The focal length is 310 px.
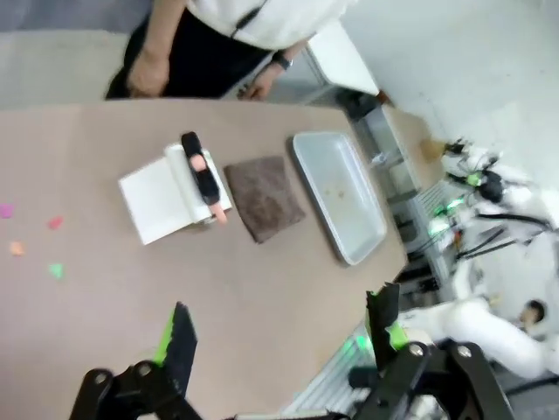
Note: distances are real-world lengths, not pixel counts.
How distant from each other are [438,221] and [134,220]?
210.0cm

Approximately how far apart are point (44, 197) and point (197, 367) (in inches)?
12.71

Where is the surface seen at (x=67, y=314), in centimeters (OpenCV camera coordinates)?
(-26.9, 10.9, 31.6)

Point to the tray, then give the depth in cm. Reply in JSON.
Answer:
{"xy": [367, 236], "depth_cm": 91.0}

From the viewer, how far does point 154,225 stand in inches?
16.57

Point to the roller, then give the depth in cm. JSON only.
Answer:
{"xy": [200, 171], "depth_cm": 34.9}

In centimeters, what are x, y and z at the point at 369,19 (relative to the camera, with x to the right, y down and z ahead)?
(95.5, -234.4, 297.9)

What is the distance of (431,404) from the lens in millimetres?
1002

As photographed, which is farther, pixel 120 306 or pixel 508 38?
pixel 508 38

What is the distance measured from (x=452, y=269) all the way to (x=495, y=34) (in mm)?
3022

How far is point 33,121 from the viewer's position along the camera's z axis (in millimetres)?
332

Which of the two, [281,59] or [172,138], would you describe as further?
[281,59]

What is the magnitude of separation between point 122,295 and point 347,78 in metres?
1.296

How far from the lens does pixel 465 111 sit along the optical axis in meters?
3.250

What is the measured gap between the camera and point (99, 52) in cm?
128.4

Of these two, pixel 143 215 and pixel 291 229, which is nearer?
pixel 143 215

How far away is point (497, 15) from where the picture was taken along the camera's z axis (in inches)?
102.30

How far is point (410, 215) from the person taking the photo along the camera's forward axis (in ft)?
6.463

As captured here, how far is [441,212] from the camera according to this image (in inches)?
91.30
